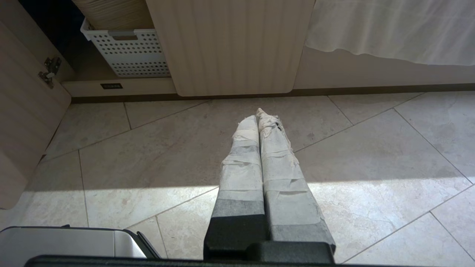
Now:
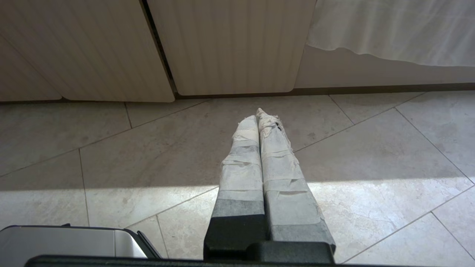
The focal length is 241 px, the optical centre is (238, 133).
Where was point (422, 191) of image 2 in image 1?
[421, 191]
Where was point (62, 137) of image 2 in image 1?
[62, 139]
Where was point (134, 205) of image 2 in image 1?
[133, 206]
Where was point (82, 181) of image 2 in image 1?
[81, 182]
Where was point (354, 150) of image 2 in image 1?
[353, 150]
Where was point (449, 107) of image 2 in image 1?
[447, 108]
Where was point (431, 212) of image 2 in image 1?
[430, 212]
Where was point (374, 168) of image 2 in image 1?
[373, 168]
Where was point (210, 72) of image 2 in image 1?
[209, 73]
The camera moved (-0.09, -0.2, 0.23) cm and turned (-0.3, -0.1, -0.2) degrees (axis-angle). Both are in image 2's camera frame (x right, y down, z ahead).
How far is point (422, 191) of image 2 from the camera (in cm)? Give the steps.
Match in image 1: (421, 191)
Lens distortion: small
Corrected for the turn = (421, 191) rotated by (0.3, 0.1, 0.2) degrees = (421, 190)
Shift in x = 421 - 422 = -1 px, too small to triangulate
Depth by eye ≈ 72.4 cm
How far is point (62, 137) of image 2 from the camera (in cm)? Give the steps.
Match in image 1: (62, 139)
Lens distortion: small
Corrected for the turn = (62, 139) rotated by (0.3, 0.1, 0.2) degrees = (63, 137)
Shift in x = 63 - 62 = 1 px, too small to triangulate
Depth by eye ≈ 84.9 cm
